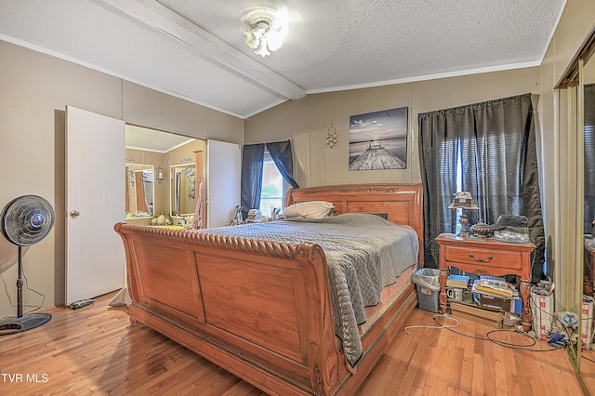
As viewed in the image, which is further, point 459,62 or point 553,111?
point 459,62

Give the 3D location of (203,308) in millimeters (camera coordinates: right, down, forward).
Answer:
(-634, 741, 1895)

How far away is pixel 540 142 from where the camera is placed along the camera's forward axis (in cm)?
268

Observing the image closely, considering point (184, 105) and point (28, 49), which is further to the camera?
point (184, 105)

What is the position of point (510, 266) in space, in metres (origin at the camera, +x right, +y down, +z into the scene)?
(1.74, 0.56, 2.30)

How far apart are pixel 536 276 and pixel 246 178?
405 cm

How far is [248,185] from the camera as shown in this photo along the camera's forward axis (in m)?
4.94

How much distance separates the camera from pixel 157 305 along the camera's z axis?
2.27 meters

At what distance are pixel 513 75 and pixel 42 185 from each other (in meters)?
4.95

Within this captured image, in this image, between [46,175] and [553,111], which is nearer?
[553,111]

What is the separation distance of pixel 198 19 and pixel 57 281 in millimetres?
3005

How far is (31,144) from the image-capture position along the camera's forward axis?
111 inches

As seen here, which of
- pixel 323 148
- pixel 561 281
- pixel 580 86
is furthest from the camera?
pixel 323 148

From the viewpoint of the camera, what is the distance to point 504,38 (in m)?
2.50

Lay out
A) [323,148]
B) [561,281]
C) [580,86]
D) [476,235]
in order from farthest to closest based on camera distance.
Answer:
[323,148]
[476,235]
[561,281]
[580,86]

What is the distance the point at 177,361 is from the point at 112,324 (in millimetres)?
1011

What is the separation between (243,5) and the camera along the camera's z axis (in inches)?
89.9

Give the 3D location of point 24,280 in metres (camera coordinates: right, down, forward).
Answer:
(-2.67, 0.80, 2.75)

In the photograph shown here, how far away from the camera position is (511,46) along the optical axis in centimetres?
261

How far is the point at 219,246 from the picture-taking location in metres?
1.60

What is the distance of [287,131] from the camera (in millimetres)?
4582

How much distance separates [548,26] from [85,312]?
4.89 meters

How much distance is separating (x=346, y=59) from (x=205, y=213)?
3056 millimetres
